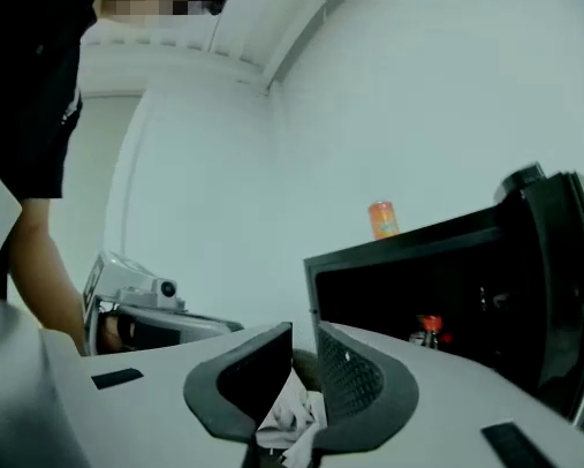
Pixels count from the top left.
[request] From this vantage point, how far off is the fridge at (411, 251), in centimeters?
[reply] 18.1 cm
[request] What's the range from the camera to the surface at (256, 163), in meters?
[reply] 1.076 m
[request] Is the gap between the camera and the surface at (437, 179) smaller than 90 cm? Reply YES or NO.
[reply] YES
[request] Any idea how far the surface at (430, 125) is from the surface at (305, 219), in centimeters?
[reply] 69.0 cm
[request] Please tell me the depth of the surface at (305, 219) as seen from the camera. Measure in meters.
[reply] 0.926 m
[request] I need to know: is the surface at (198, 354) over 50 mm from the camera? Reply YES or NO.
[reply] YES
